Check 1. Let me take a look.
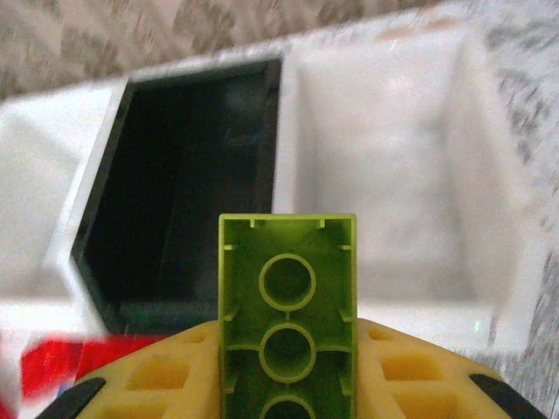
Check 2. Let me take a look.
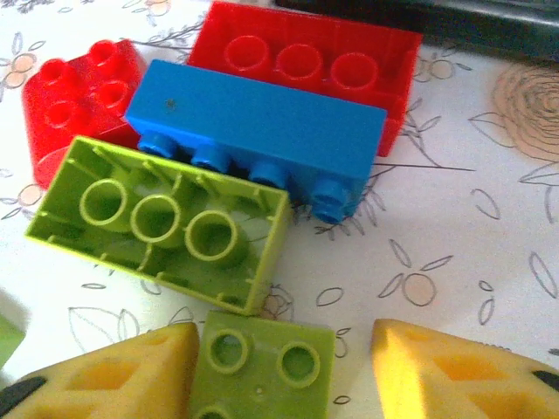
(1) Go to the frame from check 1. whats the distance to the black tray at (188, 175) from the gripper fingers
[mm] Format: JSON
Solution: {"value_mm": 231}
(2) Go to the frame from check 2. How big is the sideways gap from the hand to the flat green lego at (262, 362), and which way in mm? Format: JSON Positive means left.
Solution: {"left_mm": 6}
